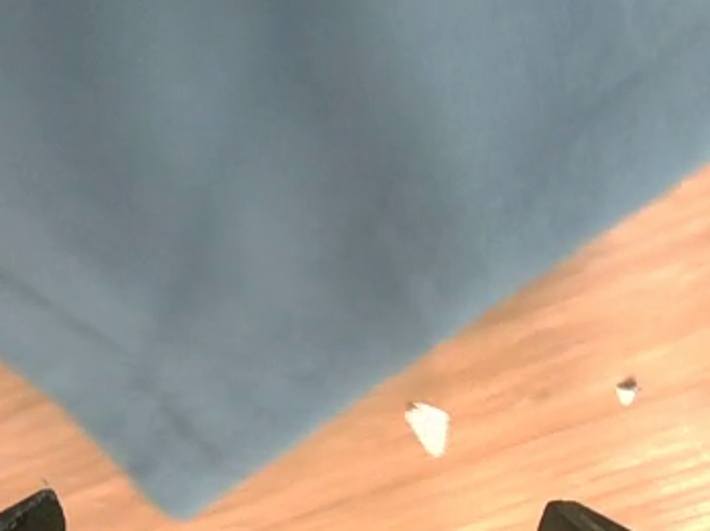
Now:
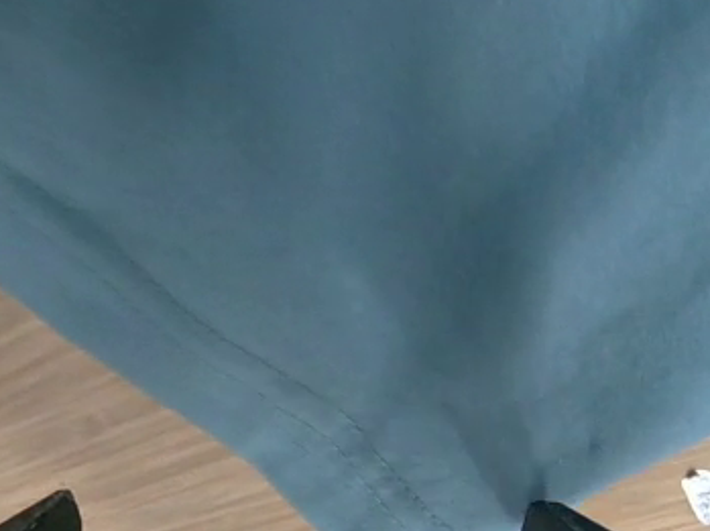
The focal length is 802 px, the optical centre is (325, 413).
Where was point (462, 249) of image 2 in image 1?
[191, 205]
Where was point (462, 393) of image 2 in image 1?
[211, 332]
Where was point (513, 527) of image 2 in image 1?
[274, 458]
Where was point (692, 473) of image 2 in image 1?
[411, 406]
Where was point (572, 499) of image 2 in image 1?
[317, 429]
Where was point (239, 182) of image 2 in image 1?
[10, 149]
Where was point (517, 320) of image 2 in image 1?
[242, 265]
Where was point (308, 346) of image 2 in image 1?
[82, 293]
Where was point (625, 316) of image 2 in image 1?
[322, 259]
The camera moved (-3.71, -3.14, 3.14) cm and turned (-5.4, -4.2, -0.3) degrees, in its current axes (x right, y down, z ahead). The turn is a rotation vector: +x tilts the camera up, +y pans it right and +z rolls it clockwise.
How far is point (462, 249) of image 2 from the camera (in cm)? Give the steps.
Same point in image 1: (191, 205)
Lens distortion: small
With the camera's turn undone = (191, 205) rotated by (5.4, 4.2, 0.3) degrees = (249, 124)
Disparity in x = 249 - 462 = -213 px
Pixels from centre = 249 - 325 = -76 px
Depth = (focal length × move right - pixels from centre × move ahead) / disparity = (802 × (-3.71) - (-76) × 3.14) / (-213) = (-2975.42 - (-238.64)) / (-213) = -2736.78 / (-213) = 12.8 cm
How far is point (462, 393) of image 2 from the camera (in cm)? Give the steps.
Same point in image 1: (211, 332)
Lens distortion: small
With the camera's turn undone = (211, 332) rotated by (5.4, 4.2, 0.3) degrees = (270, 255)
Disparity in x = 270 - 462 = -192 px
Pixels from centre = 270 - 325 = -55 px
Depth = (focal length × move right - pixels from centre × move ahead) / disparity = (802 × (-3.71) - (-55) × 3.14) / (-192) = (-2975.42 - (-172.7)) / (-192) = -2802.72 / (-192) = 14.6 cm
